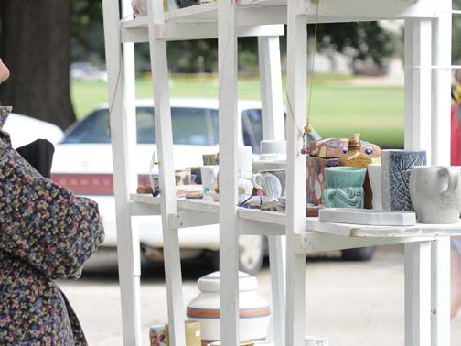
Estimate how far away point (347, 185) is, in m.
5.59
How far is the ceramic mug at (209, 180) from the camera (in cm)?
682.8
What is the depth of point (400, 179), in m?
5.42
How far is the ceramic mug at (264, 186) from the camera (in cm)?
621.6
